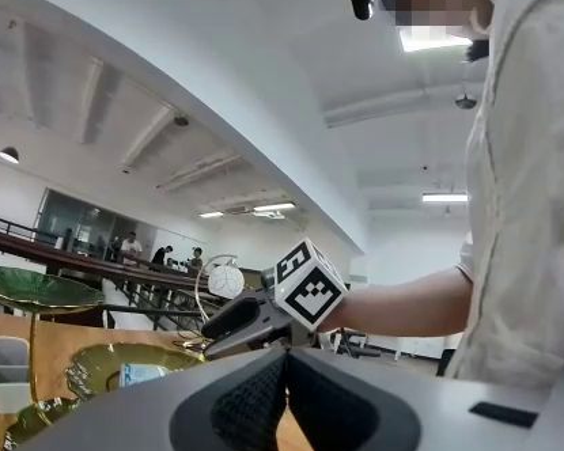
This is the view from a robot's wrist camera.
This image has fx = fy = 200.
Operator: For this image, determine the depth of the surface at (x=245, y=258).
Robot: Around 557.3 centimetres.
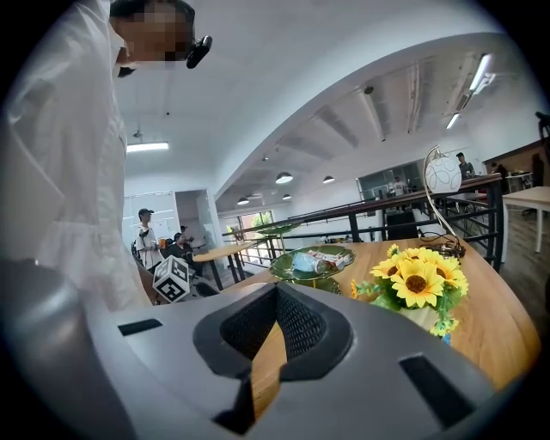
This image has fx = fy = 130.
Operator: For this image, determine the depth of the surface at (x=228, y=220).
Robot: Around 550.6 centimetres.
